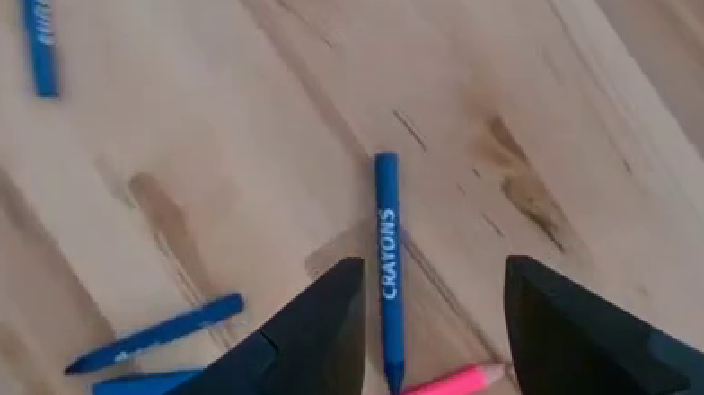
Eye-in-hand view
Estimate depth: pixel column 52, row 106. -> 235mm
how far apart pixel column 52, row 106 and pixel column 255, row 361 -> 206mm
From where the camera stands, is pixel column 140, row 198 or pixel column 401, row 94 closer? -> pixel column 401, row 94
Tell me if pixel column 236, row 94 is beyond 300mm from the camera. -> no
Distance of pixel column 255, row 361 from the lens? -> 68mm
